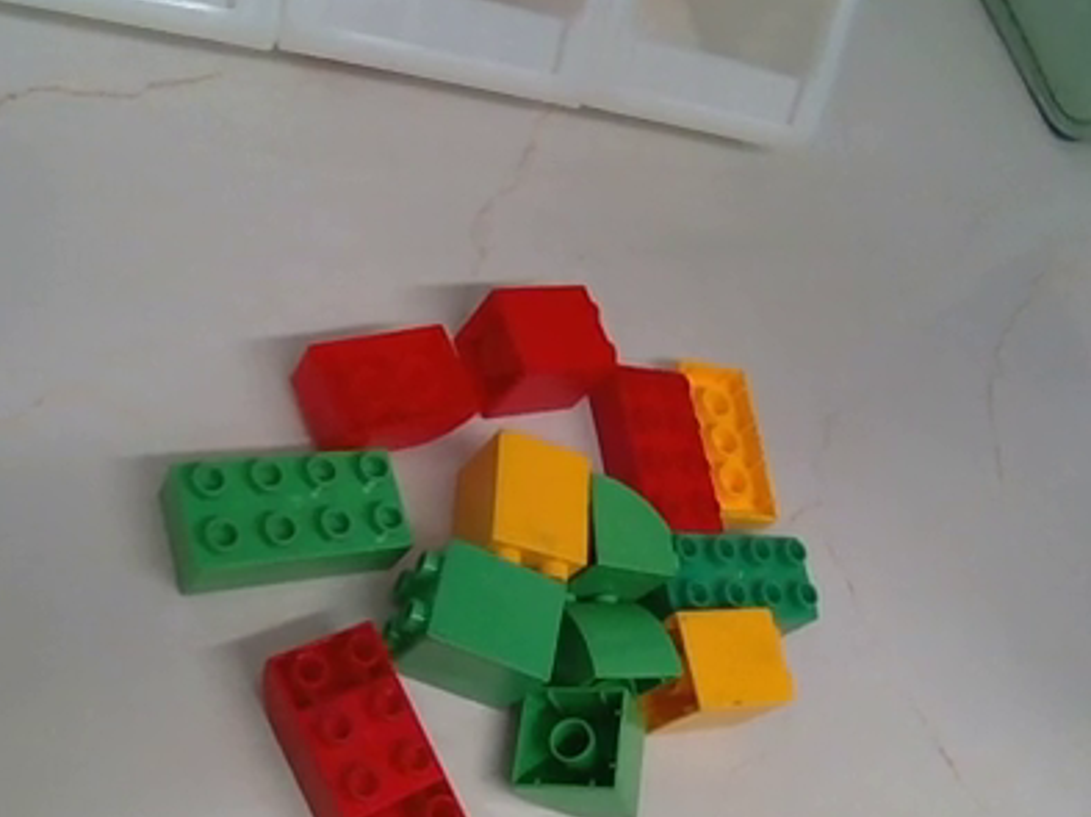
Q1. What gripper opening do I need for the yellow brick near (521, 486) (inches)? Format: JSON
A1. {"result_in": 1.7}

Q2. What gripper opening do I need for the green brick near (256, 519) (inches)? Format: JSON
A2. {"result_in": 1.3}

Q3. Please report the distance between the lens and the yellow brick near (521, 486). [inches] Format: JSON
A3. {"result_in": 12.7}

Q4. What's the real length of the green brick near (256, 519), longest dimension (inches)? Format: JSON
A4. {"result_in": 2.5}

Q5. How far does the green brick near (256, 519) lie from the point of view of this shot (inches)? Format: JSON
A5. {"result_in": 11.4}

Q6. Estimate how far the green brick near (256, 519) lies from the yellow brick near (521, 486) in the physical scene. [inches] Format: JSON
A6. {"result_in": 3.1}

